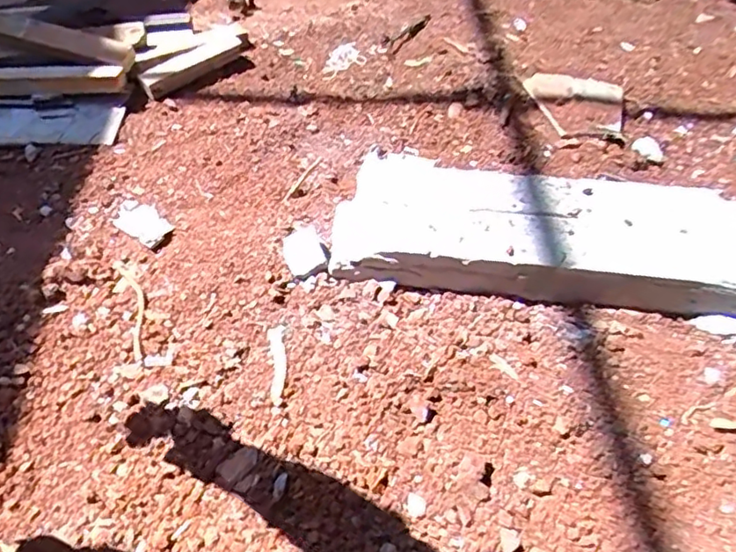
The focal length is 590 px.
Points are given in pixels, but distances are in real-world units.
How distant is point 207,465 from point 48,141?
2.470ft

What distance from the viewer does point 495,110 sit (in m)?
1.173

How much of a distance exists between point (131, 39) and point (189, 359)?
2.615 feet

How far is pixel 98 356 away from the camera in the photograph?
2.602 ft

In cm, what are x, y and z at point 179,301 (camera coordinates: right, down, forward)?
(-28.1, 3.9, 86.4)

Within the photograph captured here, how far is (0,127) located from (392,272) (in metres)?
0.849

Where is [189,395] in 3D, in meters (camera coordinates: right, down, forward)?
(-0.233, 0.156, 0.756)

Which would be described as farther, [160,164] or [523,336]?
[160,164]

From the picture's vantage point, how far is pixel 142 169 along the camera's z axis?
1071mm

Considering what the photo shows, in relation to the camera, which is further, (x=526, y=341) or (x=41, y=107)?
(x=41, y=107)

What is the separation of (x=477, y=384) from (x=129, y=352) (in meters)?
0.465

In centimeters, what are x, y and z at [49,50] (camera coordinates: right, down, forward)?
(-66.1, -46.9, 118.4)

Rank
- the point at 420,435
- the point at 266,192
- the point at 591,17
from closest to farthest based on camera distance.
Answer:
the point at 420,435
the point at 266,192
the point at 591,17

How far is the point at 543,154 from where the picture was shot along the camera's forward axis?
3.632 feet

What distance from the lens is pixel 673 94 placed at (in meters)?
1.246

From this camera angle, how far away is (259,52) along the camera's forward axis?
1.340 metres

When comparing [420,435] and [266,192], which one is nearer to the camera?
[420,435]

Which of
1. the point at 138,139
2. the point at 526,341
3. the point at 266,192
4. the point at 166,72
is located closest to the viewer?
the point at 526,341

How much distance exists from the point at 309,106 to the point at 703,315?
30.55 inches

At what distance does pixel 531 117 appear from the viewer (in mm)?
1172

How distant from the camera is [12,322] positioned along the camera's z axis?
0.820 metres

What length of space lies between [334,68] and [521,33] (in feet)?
1.418

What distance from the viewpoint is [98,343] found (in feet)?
2.639
